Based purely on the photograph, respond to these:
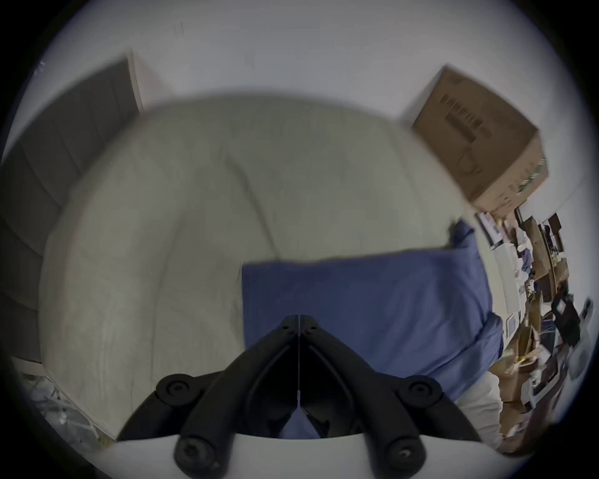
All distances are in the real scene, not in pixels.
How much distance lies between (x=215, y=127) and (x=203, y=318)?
0.486m

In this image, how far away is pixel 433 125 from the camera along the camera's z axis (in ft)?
2.019

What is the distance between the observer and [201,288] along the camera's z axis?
21.4cm

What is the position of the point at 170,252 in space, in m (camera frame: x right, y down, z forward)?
(-0.199, 0.019, 0.226)

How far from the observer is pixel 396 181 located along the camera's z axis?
1.344 ft

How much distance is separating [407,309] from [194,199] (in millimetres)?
416

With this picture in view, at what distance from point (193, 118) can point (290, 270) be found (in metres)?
0.590

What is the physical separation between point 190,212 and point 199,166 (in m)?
0.124

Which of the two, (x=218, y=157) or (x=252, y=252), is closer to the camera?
(x=252, y=252)

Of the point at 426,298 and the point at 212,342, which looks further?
the point at 426,298

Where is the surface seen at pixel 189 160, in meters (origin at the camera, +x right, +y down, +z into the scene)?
(-0.248, -0.180, 0.323)

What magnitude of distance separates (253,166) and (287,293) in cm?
26.2

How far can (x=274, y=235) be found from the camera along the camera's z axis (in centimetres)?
27.0

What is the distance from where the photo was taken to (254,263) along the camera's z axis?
24.4cm

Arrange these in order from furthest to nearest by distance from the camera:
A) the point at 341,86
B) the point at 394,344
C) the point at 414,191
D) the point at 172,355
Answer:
1. the point at 341,86
2. the point at 414,191
3. the point at 394,344
4. the point at 172,355

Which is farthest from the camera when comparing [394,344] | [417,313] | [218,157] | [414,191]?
[414,191]

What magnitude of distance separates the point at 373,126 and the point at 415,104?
44.7 cm

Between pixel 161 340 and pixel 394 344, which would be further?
pixel 394 344

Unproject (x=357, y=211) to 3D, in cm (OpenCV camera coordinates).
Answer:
(11.1, -5.5, 32.6)

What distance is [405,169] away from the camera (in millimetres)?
456

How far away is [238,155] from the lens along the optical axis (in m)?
0.349

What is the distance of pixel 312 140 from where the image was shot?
42.4 centimetres

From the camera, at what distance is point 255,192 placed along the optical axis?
0.305 m
